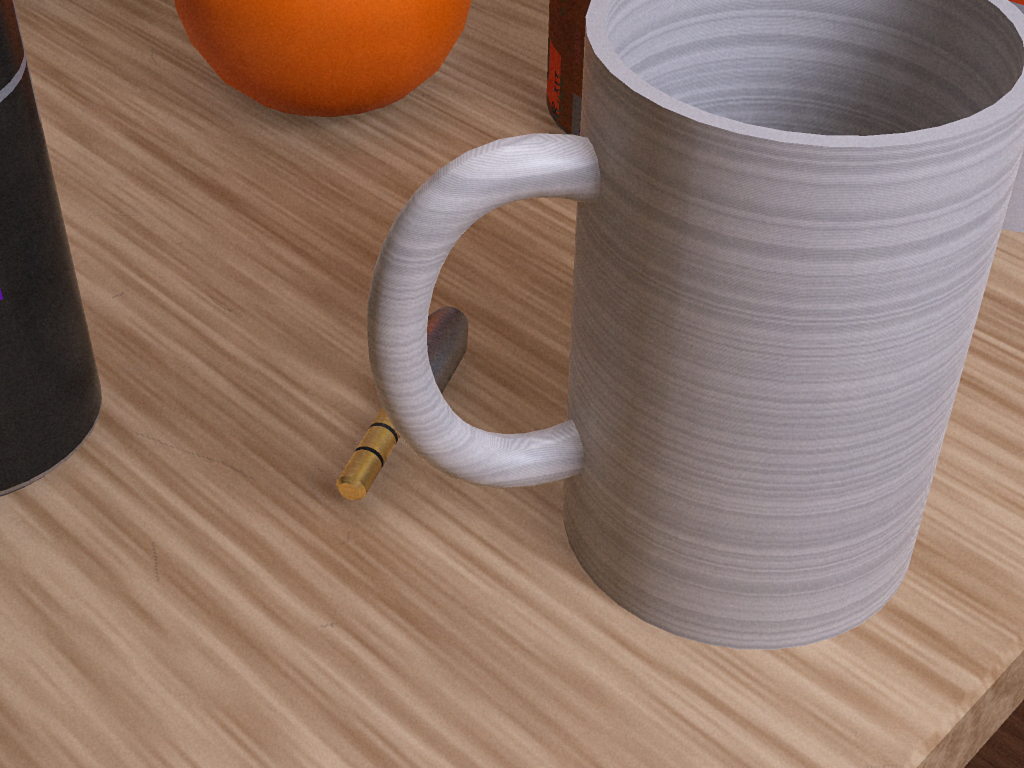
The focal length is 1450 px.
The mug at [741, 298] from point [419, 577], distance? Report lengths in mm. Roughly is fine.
94 millimeters
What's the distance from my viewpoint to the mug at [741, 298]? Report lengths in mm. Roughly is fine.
214 millimeters
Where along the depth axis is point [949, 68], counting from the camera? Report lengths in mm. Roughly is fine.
243 millimeters
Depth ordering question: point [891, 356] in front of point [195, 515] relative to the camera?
yes
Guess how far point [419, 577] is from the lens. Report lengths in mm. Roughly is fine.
276 millimeters
